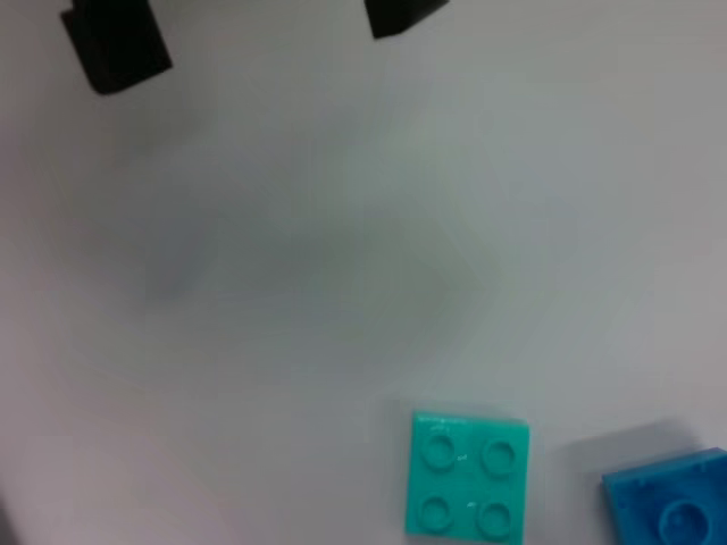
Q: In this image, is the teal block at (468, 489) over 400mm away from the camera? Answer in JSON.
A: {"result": false}
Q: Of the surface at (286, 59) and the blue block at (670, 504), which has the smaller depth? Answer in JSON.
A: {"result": "blue block at (670, 504)"}
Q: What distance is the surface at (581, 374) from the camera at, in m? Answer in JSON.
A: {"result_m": 0.189}
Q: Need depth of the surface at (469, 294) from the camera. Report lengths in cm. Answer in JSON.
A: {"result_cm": 19.4}
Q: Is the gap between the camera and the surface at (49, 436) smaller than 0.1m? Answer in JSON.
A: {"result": false}
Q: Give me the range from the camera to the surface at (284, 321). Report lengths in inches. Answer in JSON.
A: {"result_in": 7.9}
